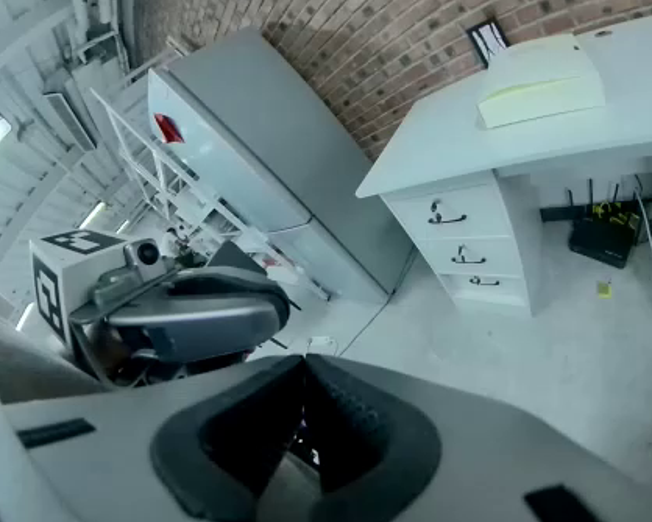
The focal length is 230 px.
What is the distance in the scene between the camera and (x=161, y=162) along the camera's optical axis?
1177mm

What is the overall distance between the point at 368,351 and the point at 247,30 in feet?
5.471

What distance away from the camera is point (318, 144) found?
3.242 ft

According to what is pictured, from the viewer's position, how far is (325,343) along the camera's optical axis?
55.67 inches

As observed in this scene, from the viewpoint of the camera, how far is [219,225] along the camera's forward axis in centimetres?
205.5

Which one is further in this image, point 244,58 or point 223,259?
point 223,259

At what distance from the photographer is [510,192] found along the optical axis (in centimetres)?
50.6

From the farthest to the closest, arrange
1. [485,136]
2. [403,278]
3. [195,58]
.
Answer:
[403,278]
[195,58]
[485,136]

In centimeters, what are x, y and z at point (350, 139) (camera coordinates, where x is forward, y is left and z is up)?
(110.3, -12.8, 61.2)

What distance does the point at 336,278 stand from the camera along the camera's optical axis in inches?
53.12

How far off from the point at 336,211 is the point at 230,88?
0.684m

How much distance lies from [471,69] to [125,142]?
2147 millimetres

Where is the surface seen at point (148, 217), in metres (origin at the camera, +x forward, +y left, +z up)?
(3.707, 3.311, 0.777)

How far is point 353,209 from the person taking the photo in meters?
1.109

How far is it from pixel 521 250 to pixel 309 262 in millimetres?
1024

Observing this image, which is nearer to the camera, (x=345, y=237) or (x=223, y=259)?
(x=345, y=237)

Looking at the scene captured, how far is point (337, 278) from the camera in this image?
133.1cm
